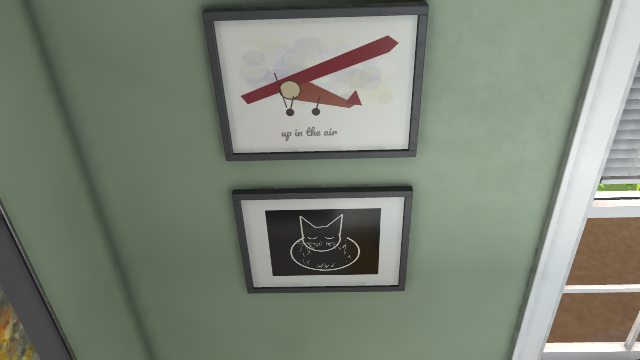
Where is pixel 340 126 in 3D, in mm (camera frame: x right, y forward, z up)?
(42, 1051, 109)

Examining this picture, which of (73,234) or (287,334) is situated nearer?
(73,234)

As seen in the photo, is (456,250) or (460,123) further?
(456,250)

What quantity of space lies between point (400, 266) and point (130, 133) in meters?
0.693

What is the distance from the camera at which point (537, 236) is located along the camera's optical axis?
4.038 feet

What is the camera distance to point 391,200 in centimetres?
115.5

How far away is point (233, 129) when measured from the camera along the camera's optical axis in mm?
1058

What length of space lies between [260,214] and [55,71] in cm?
50.9

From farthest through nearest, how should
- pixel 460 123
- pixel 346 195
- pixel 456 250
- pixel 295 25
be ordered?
pixel 456 250 > pixel 346 195 > pixel 460 123 > pixel 295 25

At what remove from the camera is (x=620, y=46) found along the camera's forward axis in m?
0.950

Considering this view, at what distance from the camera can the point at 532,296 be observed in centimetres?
131.4

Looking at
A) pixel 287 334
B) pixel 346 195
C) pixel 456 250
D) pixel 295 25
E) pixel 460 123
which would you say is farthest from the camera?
pixel 287 334

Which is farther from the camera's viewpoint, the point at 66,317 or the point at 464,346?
the point at 464,346

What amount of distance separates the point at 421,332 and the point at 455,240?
13.38 inches

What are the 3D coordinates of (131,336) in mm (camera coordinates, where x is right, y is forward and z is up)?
(-503, 1379, -417)

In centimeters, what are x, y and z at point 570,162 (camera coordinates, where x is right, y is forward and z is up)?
(52.6, 108.5, 3.7)

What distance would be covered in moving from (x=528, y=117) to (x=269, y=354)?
96.0 cm

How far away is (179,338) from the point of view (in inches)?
57.44

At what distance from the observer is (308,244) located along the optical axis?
4.044 ft

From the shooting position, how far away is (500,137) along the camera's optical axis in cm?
107.9

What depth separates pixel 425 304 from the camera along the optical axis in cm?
136.8

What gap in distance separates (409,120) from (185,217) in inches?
22.16

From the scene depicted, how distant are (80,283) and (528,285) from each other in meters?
1.069
